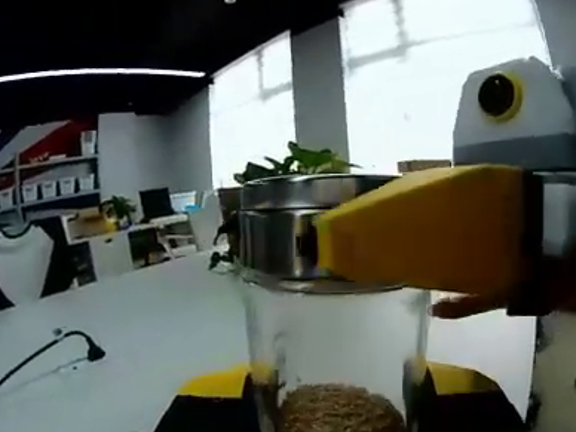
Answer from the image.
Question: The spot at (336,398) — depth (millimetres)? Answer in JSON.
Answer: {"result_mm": 71}

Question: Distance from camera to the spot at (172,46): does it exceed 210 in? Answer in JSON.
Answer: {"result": false}

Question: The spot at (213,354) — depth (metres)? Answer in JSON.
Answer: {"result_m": 0.460}

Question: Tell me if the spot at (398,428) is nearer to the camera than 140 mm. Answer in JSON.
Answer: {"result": true}

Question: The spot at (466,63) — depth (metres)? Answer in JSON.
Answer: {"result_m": 1.840}

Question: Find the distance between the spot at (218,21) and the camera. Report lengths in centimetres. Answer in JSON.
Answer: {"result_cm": 301.1}

